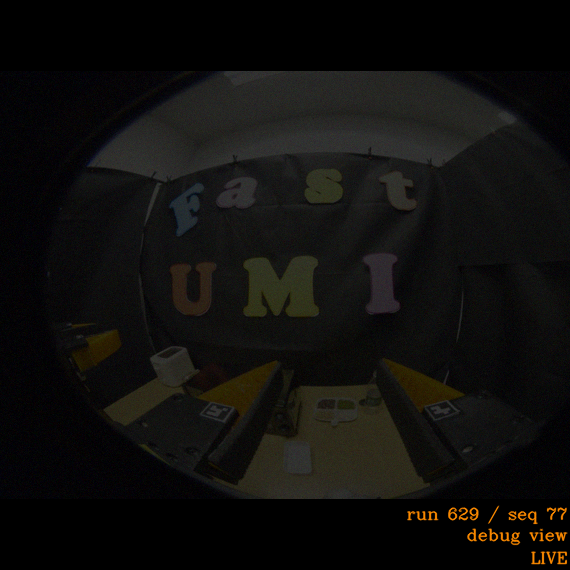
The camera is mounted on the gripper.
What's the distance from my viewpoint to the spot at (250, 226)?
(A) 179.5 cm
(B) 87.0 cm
B
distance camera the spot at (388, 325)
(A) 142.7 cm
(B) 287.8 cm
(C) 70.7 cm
C
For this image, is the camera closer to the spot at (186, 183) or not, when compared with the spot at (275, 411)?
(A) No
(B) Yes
A
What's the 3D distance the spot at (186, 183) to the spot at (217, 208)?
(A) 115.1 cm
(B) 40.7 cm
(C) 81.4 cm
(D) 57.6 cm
B
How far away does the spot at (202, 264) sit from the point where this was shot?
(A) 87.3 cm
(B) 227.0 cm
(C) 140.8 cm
A
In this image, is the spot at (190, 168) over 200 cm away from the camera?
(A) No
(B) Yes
A
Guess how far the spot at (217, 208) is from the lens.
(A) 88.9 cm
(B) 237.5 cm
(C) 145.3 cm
A
